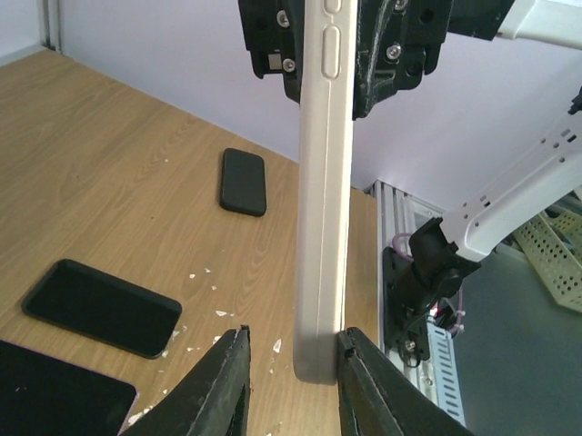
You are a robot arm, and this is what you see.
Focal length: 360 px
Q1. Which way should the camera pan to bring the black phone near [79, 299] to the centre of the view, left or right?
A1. left

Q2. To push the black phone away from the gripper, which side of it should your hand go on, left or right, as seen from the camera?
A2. right

